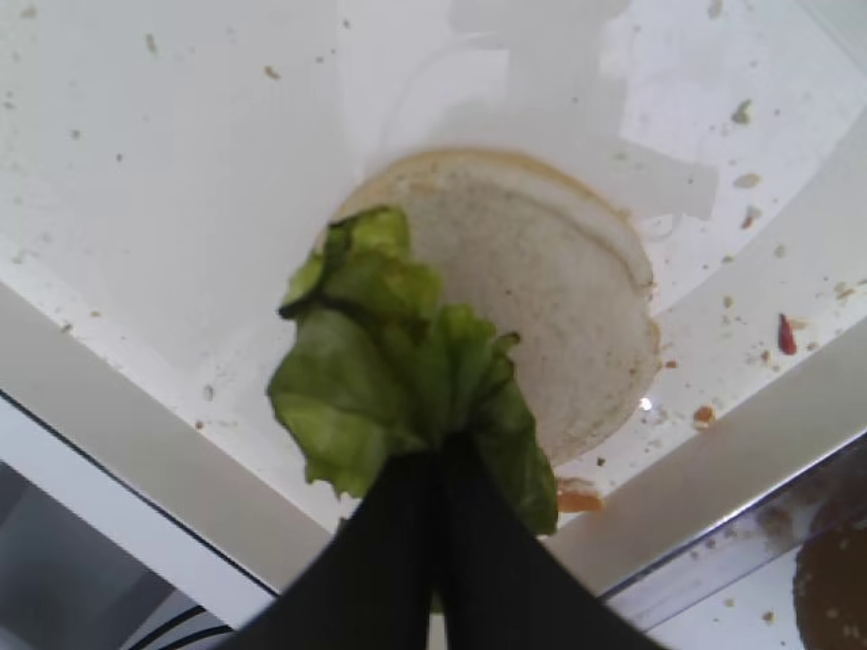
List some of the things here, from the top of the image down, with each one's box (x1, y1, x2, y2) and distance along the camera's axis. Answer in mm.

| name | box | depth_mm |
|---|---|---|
| brown crumb | [730, 99, 752, 125] | 152 |
| round bread slice | [336, 150, 660, 466] | 158 |
| brown crumb | [733, 172, 763, 188] | 158 |
| red food scrap | [778, 314, 797, 356] | 172 |
| brown crumb | [694, 405, 715, 428] | 184 |

